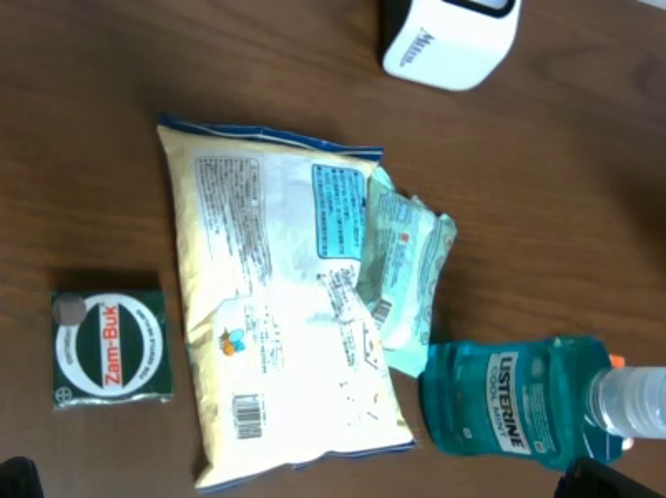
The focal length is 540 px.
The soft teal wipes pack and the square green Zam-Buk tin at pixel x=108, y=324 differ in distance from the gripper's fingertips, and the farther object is the soft teal wipes pack.
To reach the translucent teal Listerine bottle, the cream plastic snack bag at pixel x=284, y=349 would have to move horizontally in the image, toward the right.
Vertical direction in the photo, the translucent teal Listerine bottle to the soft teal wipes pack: up.
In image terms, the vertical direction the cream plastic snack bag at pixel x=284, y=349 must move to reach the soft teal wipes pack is up.
